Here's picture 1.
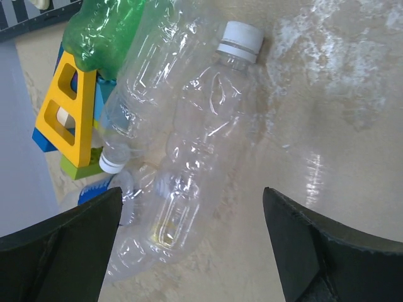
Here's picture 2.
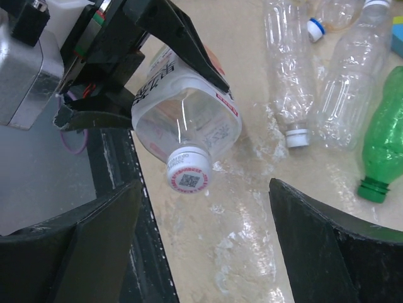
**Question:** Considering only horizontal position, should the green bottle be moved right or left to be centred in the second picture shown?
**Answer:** left

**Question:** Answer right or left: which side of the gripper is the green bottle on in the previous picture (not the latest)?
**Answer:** left

